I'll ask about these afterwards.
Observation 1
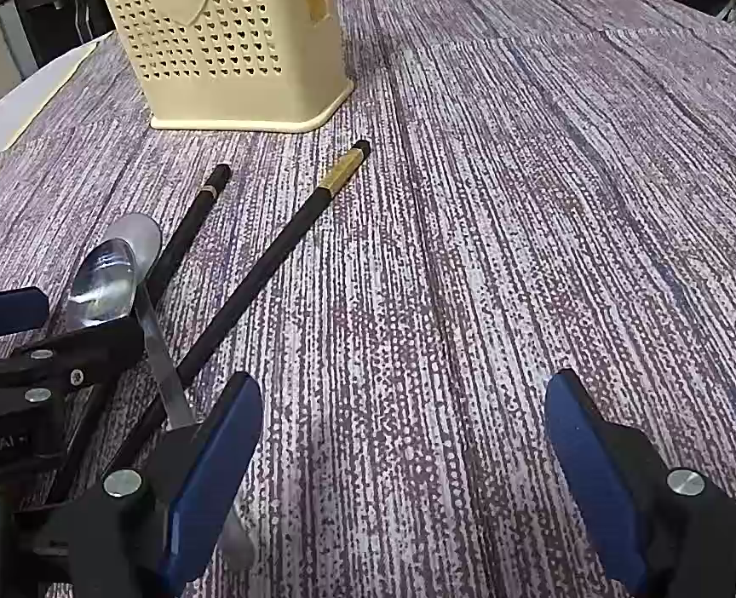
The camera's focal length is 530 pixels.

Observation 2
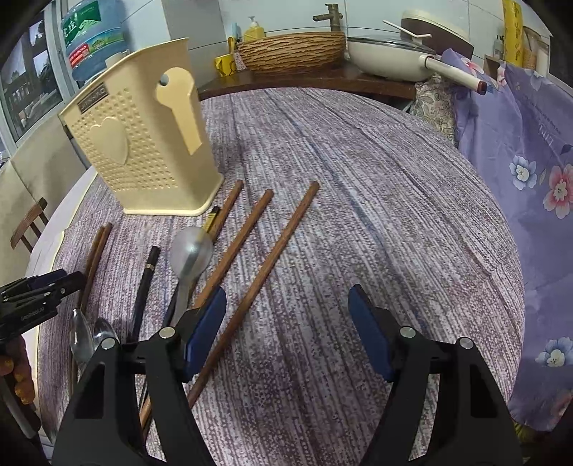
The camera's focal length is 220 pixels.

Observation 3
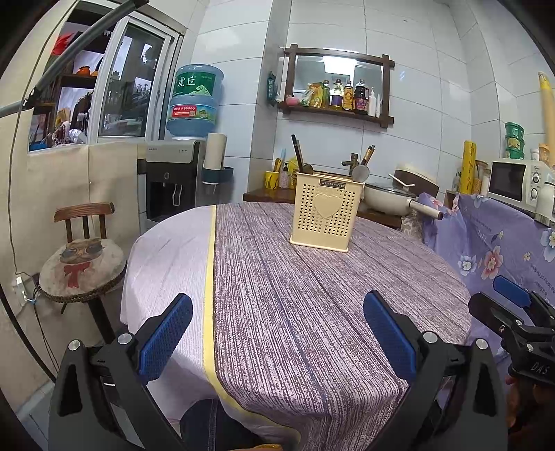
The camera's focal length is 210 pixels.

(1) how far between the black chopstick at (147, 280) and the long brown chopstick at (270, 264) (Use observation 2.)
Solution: around 10.5 cm
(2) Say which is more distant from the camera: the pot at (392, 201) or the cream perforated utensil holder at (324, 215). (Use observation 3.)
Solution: the pot
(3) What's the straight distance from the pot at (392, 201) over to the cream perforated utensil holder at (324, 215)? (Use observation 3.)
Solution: around 62.1 cm
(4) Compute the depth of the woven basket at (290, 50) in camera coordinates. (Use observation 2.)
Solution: around 47.6 cm
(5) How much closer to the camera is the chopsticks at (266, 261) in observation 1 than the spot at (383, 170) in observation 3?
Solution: 104.9 cm
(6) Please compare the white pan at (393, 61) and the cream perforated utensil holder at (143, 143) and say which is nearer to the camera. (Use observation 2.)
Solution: the cream perforated utensil holder
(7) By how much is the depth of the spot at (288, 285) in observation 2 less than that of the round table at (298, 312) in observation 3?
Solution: 11.0 cm
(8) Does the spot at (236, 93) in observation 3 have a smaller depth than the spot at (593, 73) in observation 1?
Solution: nope
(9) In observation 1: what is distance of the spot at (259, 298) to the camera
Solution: around 19.6 cm
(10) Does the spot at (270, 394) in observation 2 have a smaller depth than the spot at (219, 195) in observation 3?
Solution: yep
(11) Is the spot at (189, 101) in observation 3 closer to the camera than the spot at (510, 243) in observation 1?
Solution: nope
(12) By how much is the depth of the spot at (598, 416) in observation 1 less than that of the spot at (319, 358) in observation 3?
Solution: 8.9 cm
